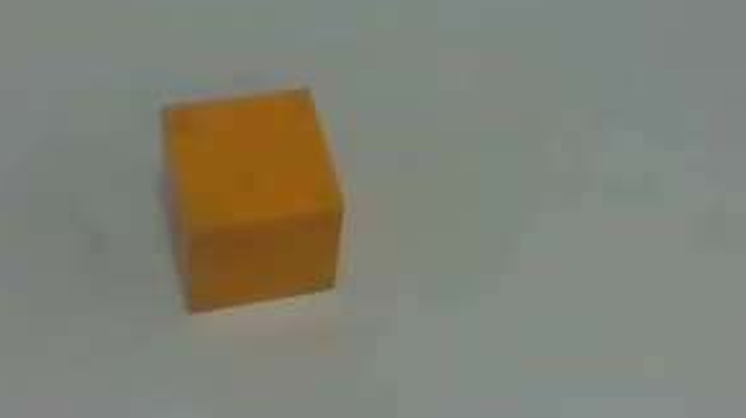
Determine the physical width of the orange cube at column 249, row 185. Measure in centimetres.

4.4 cm.

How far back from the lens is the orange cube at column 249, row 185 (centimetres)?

38.3 cm.

